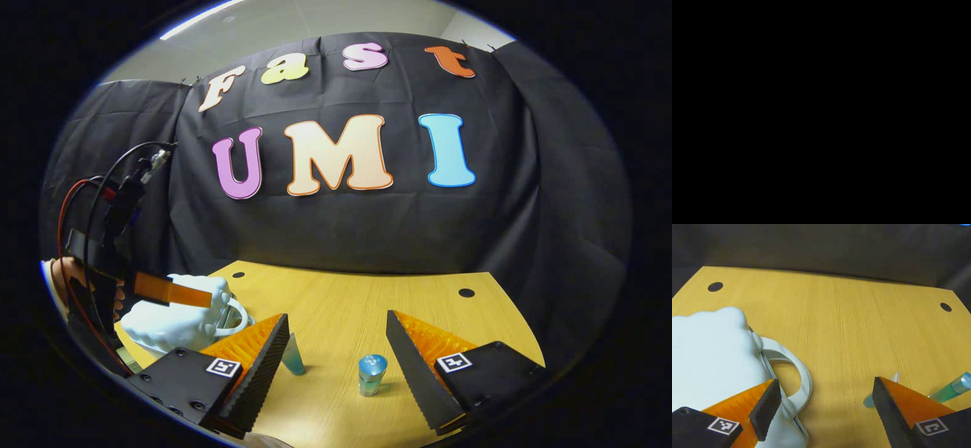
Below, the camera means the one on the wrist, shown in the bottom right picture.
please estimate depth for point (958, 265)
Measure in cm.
52.5 cm
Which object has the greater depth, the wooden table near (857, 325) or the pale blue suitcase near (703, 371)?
the wooden table
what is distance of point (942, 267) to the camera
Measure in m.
0.545 m
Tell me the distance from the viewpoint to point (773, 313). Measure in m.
0.470 m
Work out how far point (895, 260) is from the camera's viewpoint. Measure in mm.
539 mm
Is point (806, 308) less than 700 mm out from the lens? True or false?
true
